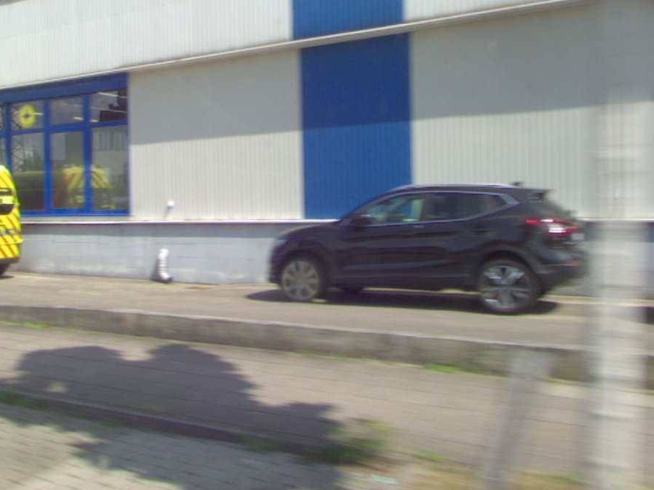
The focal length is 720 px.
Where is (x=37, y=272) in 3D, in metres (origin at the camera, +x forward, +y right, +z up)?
(15.43, -6.49, -0.62)

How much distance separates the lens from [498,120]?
11.4 meters

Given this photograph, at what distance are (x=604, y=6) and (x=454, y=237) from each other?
6842mm

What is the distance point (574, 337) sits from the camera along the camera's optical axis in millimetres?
7883

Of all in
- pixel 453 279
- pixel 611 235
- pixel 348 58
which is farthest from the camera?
pixel 348 58

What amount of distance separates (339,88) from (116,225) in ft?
18.0

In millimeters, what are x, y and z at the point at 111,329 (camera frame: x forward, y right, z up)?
(7246, -2225, -847)

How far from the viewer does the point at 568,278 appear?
9.09 m

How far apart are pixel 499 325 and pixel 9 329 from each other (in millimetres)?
5435

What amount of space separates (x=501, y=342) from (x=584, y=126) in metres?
4.73

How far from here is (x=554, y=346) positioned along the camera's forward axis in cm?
734

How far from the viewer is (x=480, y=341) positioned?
750cm

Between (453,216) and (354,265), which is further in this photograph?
(453,216)

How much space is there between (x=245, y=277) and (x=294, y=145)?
2.50 meters

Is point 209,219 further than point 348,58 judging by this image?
Yes

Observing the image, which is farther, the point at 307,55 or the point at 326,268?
the point at 307,55

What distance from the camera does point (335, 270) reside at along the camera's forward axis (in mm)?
10147

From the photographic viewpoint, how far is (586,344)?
7.44 meters

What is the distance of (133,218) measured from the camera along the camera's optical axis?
1431cm

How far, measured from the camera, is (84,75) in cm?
1422

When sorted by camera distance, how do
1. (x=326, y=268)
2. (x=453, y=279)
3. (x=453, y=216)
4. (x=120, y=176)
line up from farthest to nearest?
1. (x=120, y=176)
2. (x=453, y=216)
3. (x=326, y=268)
4. (x=453, y=279)

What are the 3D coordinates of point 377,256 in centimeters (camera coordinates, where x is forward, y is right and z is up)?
(985, 64, -14)

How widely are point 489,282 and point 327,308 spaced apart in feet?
6.94
